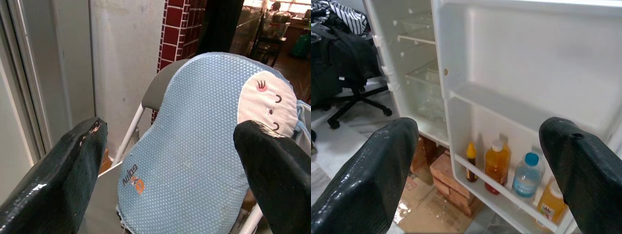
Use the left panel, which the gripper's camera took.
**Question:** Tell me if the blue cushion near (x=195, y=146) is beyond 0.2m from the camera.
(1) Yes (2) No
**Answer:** (1)

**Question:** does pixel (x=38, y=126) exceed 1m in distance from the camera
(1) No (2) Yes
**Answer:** (1)

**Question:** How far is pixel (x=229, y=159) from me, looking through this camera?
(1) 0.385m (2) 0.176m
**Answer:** (1)

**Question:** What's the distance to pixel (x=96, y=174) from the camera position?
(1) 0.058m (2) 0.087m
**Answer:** (2)

